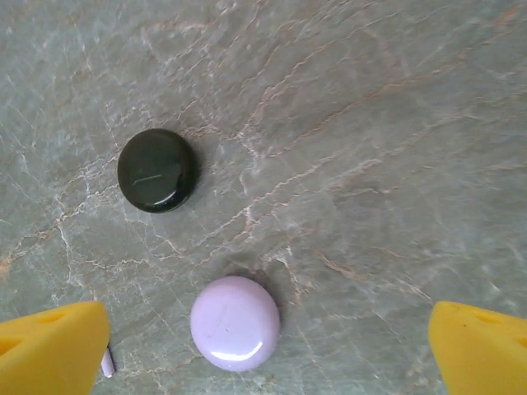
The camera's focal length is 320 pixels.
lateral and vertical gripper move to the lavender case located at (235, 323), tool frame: left by 1.6cm / down by 6.0cm
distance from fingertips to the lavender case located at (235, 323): 8.0cm
